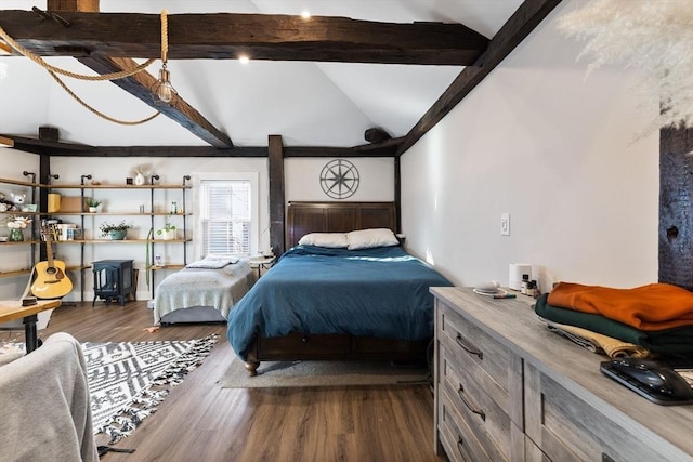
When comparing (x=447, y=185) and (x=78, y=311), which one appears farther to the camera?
(x=78, y=311)

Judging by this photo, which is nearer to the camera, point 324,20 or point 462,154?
point 324,20

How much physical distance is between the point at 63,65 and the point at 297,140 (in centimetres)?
285

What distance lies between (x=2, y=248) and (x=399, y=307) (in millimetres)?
5468

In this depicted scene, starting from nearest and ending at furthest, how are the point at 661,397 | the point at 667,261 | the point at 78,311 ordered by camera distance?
1. the point at 661,397
2. the point at 667,261
3. the point at 78,311

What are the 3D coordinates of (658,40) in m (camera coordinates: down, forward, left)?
(-0.33, 0.54, -0.54)

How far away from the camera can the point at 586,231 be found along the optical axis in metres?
1.25

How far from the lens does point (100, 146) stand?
484 centimetres

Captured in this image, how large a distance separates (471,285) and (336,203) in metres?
2.80

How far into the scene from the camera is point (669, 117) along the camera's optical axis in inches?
23.0

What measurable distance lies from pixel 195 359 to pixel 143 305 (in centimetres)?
241

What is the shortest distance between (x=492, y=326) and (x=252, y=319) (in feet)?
5.85

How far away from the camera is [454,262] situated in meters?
2.67

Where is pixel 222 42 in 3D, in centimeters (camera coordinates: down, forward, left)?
(-118, 194, 77)

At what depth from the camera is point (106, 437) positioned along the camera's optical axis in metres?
1.79

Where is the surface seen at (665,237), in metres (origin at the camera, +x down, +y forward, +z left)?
(0.02, 0.93, -0.96)

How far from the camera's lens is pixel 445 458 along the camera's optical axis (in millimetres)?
1631

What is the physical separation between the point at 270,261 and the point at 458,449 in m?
3.34

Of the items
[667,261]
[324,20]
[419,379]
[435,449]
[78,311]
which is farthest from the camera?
[78,311]

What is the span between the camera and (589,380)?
627mm

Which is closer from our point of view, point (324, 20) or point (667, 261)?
point (667, 261)

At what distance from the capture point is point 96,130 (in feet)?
15.1

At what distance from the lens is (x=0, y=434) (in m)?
0.74
